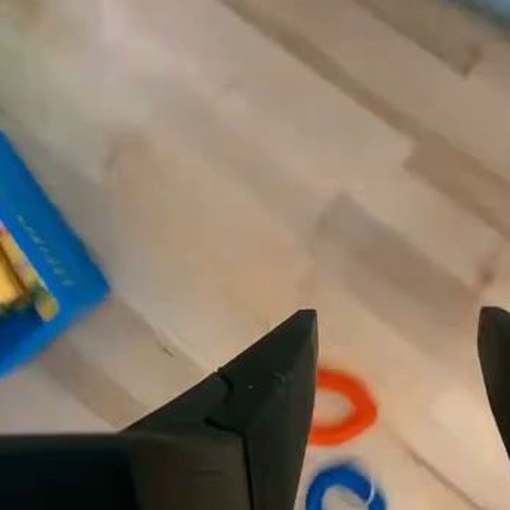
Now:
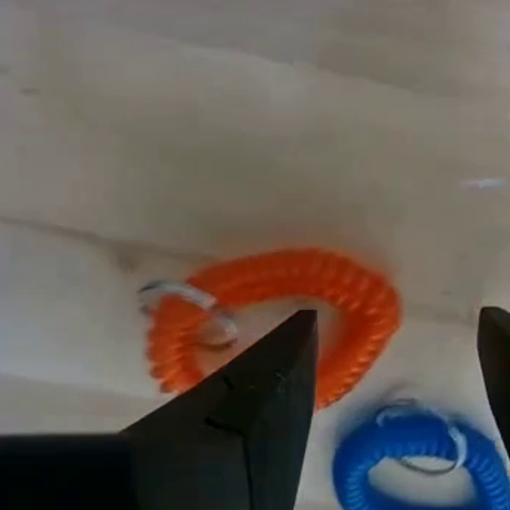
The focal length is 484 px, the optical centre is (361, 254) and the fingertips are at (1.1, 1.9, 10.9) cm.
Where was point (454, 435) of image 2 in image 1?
[373, 485]
